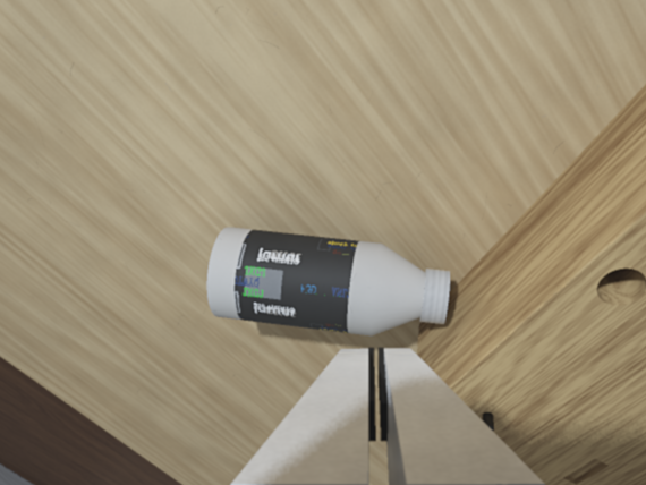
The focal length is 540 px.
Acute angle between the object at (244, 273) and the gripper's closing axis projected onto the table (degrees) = 3
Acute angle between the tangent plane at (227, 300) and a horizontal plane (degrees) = 2
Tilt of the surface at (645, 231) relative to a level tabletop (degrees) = 0
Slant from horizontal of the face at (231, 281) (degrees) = 28
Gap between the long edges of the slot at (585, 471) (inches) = 0.4
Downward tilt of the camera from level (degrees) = 55
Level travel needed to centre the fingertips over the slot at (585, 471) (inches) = 7.9
